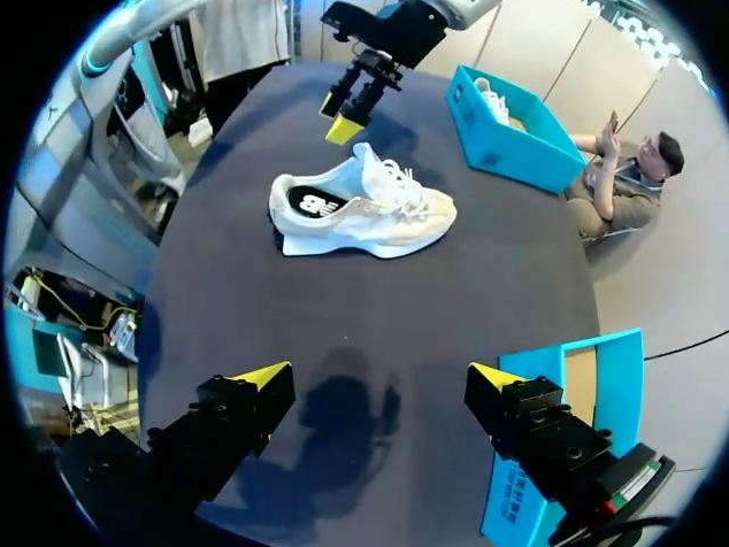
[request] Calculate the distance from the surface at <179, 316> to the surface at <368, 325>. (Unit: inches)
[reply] Measured point to point, the surface at <179, 316> and the surface at <368, 325> are 12.7 in apart.
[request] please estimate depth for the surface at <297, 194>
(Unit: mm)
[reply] From where the picture was taken, the surface at <297, 194> is about 311 mm away.
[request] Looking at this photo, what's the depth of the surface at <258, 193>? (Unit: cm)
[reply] The z-distance from the camera to the surface at <258, 193> is 41.3 cm.
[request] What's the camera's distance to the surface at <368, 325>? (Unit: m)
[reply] The distance from the camera to the surface at <368, 325> is 0.341 m.
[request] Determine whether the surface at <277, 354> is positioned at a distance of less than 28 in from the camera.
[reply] Yep
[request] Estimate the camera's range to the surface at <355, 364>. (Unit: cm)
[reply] In this image, the depth of the surface at <355, 364> is roughly 32.0 cm.
